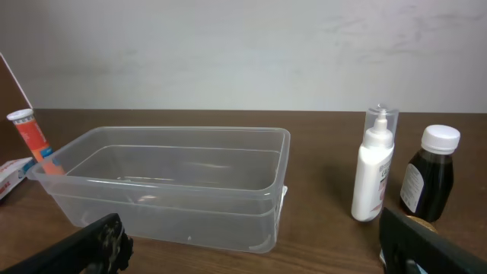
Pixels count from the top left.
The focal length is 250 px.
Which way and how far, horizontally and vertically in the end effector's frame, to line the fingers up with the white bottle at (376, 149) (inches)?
5.5 inches right, 1.9 inches down
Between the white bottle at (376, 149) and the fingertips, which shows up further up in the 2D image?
the white bottle at (376, 149)
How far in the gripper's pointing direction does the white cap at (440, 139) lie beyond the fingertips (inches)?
approx. 6.1 inches
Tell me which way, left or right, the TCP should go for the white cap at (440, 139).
right
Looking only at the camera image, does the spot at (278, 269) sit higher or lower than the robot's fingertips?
lower
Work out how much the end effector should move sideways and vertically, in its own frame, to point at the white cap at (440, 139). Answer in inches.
8.0 inches right, 1.4 inches down
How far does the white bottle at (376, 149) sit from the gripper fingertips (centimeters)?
approx. 21.3 centimeters
